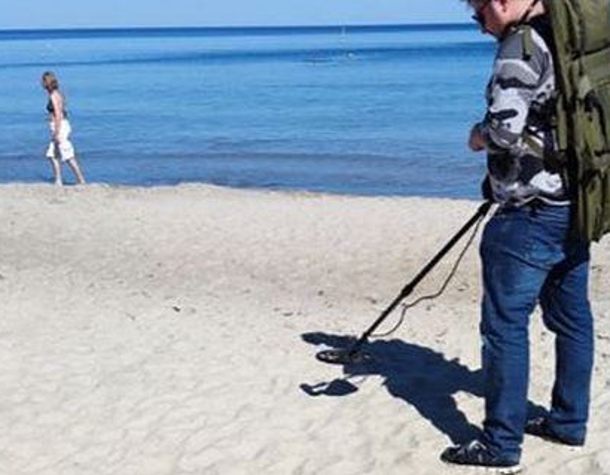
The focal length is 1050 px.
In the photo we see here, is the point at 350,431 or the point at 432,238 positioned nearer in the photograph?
the point at 350,431

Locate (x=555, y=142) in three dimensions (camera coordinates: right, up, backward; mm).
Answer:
(1027, 392, -4234)

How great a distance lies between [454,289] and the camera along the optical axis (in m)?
9.16

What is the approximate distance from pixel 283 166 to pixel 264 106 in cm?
1531

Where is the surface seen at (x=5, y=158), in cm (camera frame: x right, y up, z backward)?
(-680, 178, -2480)

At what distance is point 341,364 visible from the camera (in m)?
6.73

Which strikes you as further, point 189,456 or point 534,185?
point 189,456

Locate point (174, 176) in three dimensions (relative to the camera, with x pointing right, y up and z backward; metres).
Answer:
(-2.63, 1.23, -21.80)

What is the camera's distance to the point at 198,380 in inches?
257

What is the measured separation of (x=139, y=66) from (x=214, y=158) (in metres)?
52.4

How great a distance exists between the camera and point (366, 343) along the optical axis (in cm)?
714

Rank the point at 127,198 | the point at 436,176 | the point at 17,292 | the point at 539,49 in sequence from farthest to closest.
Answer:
the point at 436,176
the point at 127,198
the point at 17,292
the point at 539,49

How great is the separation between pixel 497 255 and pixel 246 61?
78.0 meters

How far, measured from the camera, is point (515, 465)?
185 inches

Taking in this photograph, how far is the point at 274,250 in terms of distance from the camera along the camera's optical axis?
1143 cm

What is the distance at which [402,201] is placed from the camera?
15101 mm

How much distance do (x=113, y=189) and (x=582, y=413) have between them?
42.6ft

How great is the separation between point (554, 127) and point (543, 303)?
0.91 meters

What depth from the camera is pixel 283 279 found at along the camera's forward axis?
398 inches

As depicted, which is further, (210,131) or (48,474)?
(210,131)

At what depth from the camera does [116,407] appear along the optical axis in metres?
6.13

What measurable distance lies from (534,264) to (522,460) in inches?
41.6

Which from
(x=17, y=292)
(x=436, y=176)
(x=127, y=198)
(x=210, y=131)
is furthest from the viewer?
(x=210, y=131)
